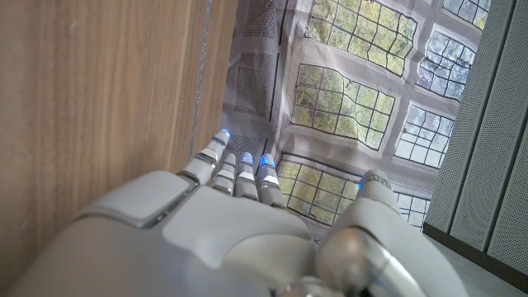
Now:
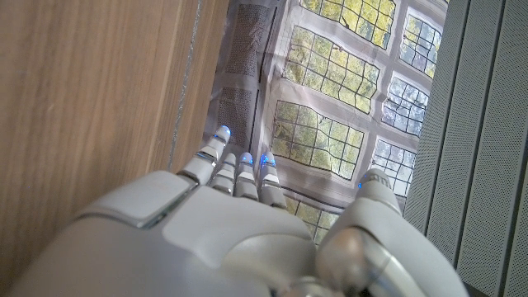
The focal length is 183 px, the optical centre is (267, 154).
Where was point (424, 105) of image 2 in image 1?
[469, 63]
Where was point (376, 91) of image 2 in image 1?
[412, 49]
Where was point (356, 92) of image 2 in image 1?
[388, 51]
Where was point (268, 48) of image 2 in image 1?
[289, 4]
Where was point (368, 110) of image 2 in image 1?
[401, 72]
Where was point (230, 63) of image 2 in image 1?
[248, 26]
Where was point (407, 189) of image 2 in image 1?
[440, 160]
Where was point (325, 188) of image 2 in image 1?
[351, 157]
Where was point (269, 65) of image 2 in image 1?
[290, 24]
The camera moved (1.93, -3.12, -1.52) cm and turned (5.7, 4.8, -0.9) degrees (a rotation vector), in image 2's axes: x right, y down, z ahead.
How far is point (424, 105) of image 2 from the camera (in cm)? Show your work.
Same point in image 1: (469, 63)
Lens distortion: small, but non-square pixels can throw off triangulation
Estimated depth ≈ 73.9 cm
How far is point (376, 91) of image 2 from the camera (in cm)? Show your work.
Same point in image 1: (412, 49)
Lens distortion: small, but non-square pixels can throw off triangulation
Estimated depth ≈ 67.1 cm
